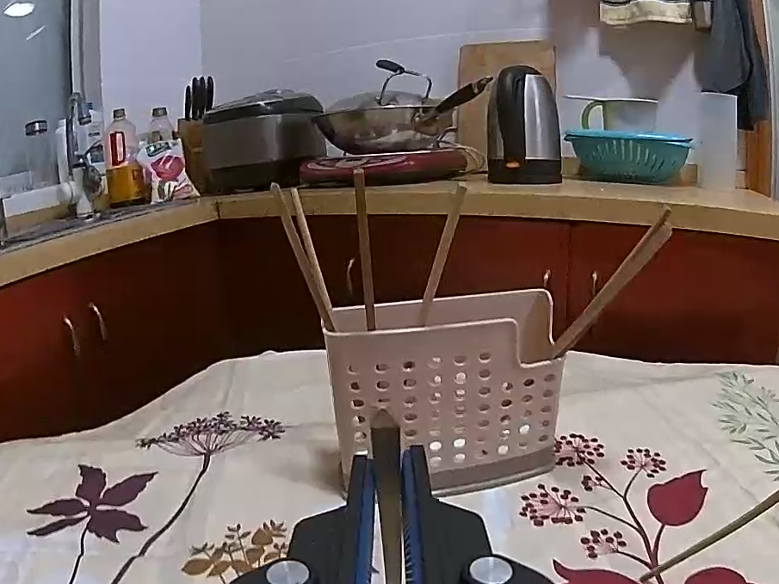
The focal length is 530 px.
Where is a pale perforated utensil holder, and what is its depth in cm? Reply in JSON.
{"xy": [470, 385], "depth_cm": 38.5}
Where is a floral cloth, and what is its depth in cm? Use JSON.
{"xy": [78, 513], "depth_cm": 39.3}
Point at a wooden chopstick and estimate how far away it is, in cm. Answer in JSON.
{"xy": [662, 230], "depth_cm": 32.4}
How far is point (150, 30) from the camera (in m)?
1.388
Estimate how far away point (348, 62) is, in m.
1.405
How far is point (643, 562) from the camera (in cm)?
31.5
